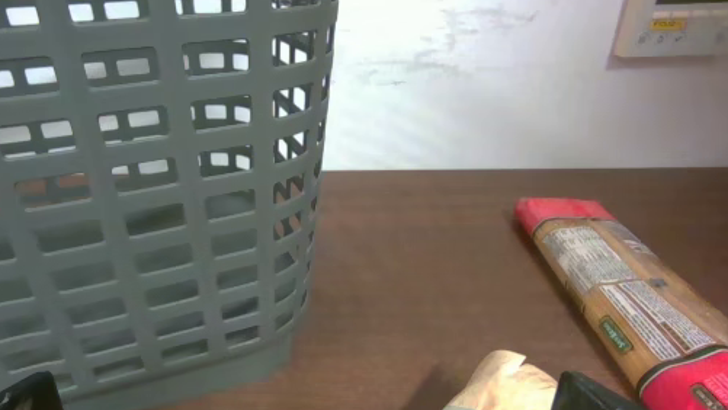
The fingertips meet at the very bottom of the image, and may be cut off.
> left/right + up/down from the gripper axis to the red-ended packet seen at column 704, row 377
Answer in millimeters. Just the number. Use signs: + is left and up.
-223, -119
